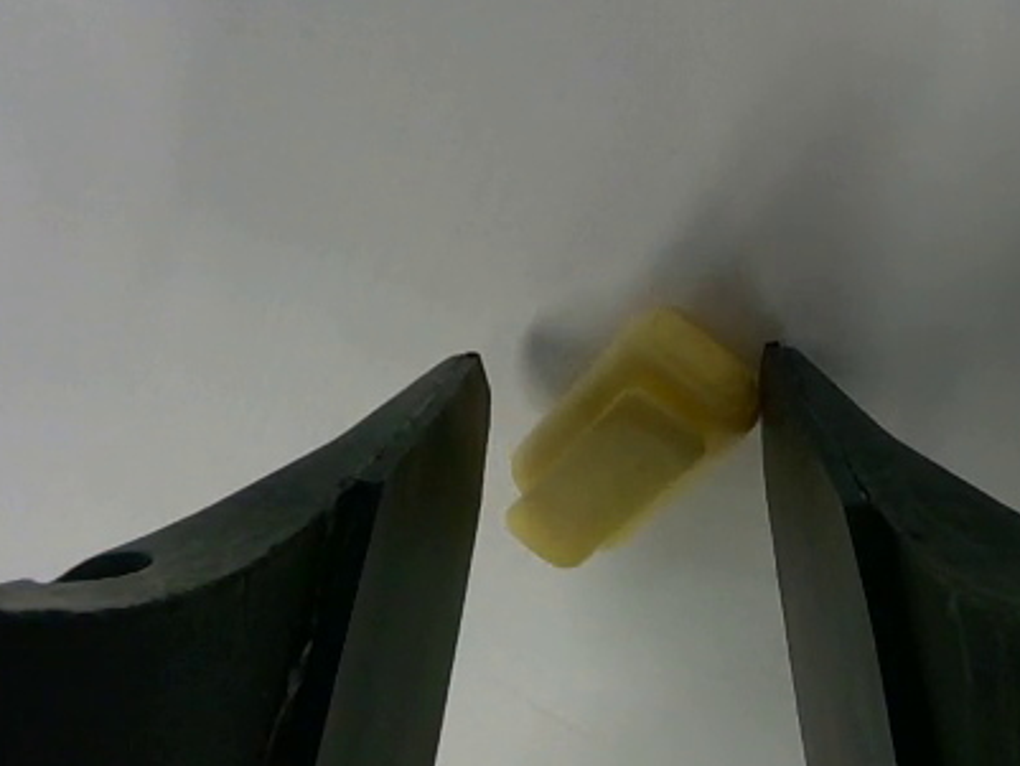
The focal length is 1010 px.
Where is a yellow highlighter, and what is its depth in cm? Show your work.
Location: (667, 395)
Edge pixels: (571, 389), (672, 490)
Size in the image = √((672 − 571)² + (490 − 389)²) = 143 px
True size ≈ 2.1 cm
Depth = focal length × true size ÷ size in the image = 1010 × 2.1 ÷ 143 = 14.8 cm
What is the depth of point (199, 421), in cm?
20.1
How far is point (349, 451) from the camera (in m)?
0.105
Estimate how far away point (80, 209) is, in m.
0.183
